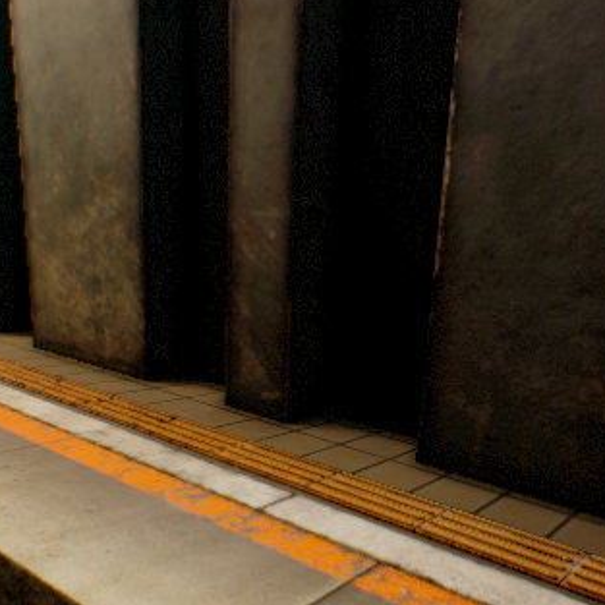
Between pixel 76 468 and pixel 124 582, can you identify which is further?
pixel 76 468

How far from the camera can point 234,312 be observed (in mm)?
4153

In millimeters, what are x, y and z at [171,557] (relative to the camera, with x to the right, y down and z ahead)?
(-456, 904, 2163)

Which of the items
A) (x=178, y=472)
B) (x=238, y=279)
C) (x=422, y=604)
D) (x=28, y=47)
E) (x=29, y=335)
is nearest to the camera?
(x=422, y=604)

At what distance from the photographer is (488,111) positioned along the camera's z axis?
293cm

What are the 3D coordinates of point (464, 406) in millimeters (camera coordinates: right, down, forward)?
(824, 528, 3002)

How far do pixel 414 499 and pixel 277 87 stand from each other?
2.43 m

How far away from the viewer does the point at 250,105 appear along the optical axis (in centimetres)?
398

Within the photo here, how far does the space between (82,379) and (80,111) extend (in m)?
1.96

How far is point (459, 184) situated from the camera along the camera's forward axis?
3.03 m

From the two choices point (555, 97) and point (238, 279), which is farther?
point (238, 279)

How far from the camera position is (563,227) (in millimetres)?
2666

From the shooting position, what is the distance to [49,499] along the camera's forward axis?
2659 millimetres

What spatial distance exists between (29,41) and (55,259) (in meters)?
1.61

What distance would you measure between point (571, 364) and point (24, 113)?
16.0 ft

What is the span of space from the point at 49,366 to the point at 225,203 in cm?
191

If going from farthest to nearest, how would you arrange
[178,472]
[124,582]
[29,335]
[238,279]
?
[29,335] > [238,279] > [178,472] > [124,582]

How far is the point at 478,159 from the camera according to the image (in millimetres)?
2958

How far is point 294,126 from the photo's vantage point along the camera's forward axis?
375 centimetres

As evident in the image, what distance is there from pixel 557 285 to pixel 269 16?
2.25 m

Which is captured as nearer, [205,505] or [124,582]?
[124,582]

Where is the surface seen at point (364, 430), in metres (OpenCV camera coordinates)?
(0.39, 0.81, 3.79)

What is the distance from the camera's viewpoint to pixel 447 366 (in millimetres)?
3073
